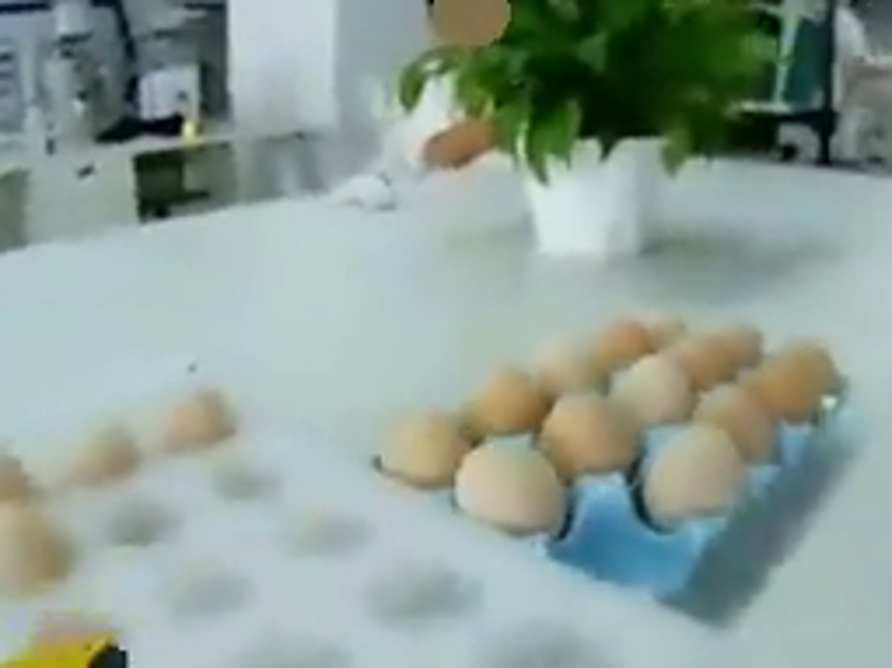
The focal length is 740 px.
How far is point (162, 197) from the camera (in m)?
3.304
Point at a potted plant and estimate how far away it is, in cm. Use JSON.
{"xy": [624, 68], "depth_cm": 69.8}
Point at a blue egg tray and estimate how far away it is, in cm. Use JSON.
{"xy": [606, 540], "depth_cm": 26.2}
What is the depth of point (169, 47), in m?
5.465
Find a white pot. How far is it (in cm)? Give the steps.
Position in the image: (592, 208)
Endpoints: (529, 199), (655, 199)
Apparent size = 655 - 529 = 126 px
Real size ≈ 14.2 cm
Distance from the camera = focal length × real size / apparent size = 740 × 14.2 / 126 = 83.4 cm
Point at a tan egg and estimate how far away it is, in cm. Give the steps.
Position in the image: (592, 435)
Endpoints: (540, 435), (638, 435)
Apparent size = 638 - 540 = 98 px
Real size ≈ 4.1 cm
Distance from the camera = focal length × real size / apparent size = 740 × 4.1 / 98 = 31.0 cm
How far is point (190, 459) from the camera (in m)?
0.296
